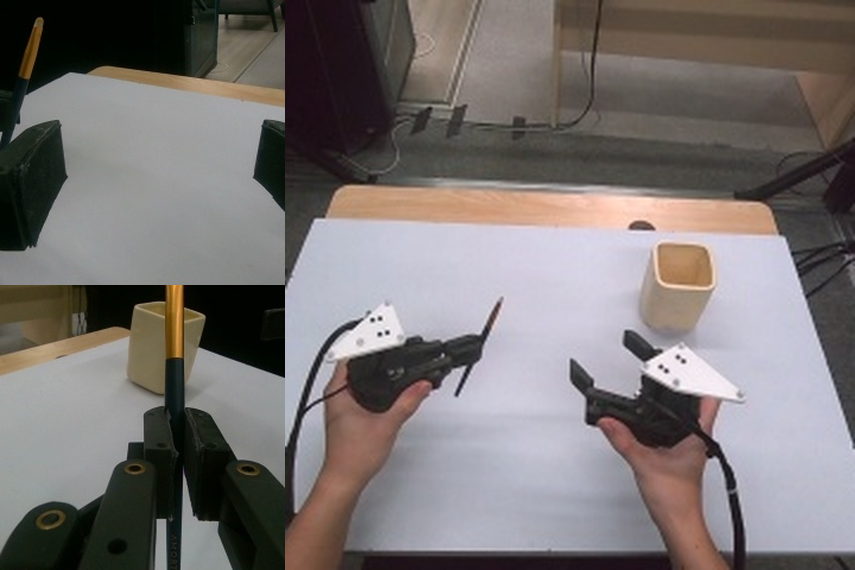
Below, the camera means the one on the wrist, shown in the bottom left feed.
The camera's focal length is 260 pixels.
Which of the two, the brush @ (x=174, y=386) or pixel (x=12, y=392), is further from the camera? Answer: pixel (x=12, y=392)
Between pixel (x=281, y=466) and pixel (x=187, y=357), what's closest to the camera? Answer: pixel (x=281, y=466)
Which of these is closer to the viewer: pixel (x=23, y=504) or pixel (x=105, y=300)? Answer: pixel (x=23, y=504)
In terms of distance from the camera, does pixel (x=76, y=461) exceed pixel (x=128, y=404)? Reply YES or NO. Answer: NO
